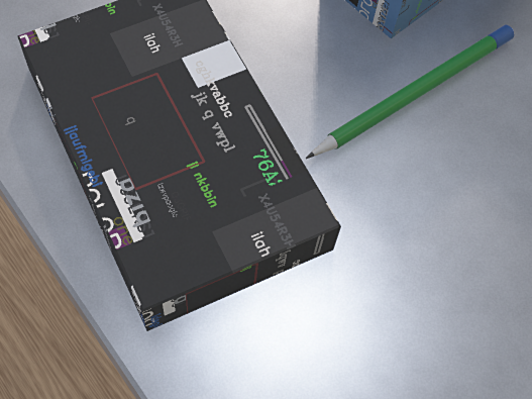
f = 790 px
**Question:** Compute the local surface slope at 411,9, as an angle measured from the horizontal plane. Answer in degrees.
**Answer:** 90

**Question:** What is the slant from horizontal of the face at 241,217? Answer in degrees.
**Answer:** 0

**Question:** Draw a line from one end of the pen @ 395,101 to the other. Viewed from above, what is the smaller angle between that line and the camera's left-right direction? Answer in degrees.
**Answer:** 37

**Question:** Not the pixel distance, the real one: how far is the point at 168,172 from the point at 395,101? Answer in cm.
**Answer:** 11.1

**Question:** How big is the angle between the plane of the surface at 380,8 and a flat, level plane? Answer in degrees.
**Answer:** 90

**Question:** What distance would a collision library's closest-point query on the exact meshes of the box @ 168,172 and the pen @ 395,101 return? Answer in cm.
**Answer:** 0.9

